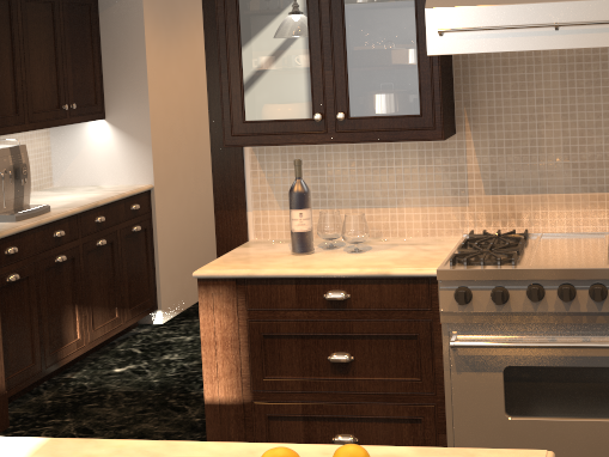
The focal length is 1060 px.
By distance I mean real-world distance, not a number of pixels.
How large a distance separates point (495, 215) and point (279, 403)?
3.76ft

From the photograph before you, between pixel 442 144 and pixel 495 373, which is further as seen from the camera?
pixel 442 144

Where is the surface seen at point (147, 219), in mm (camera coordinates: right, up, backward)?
(-991, 66, -6917)

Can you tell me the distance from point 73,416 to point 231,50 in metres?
2.15

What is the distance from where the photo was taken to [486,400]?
3.84 meters

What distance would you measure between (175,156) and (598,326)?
4.12 meters

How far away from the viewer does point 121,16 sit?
6.80 m

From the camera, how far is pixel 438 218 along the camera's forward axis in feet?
14.5

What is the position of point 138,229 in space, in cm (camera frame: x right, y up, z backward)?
(-102, 1, -673)

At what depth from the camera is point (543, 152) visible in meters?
4.23

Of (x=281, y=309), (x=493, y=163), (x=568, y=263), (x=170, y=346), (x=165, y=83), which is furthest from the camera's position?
(x=165, y=83)

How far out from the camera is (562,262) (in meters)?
3.75

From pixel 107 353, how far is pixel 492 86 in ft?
10.5

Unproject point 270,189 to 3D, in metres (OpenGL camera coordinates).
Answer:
(-0.14, 0.17, -4.60)

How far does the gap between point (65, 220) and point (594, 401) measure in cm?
326

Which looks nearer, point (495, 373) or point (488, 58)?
point (495, 373)

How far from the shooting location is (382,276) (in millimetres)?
3892

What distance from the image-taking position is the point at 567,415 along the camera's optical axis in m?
3.78

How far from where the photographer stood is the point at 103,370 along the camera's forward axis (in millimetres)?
6148

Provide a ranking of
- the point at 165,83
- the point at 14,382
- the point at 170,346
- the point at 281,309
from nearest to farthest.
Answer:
the point at 281,309 → the point at 14,382 → the point at 170,346 → the point at 165,83

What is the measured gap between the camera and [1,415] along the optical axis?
5.27 m

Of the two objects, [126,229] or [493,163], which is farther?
[126,229]

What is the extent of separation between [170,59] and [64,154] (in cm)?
93
